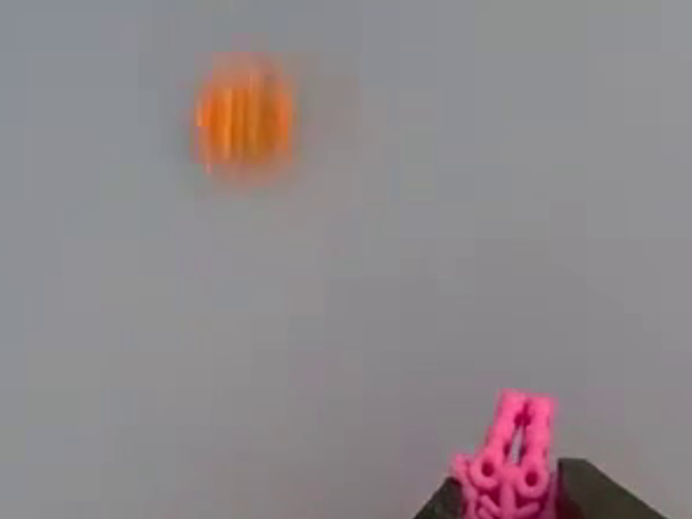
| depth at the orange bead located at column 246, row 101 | 18.8 cm |
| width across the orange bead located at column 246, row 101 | 2.4 cm |
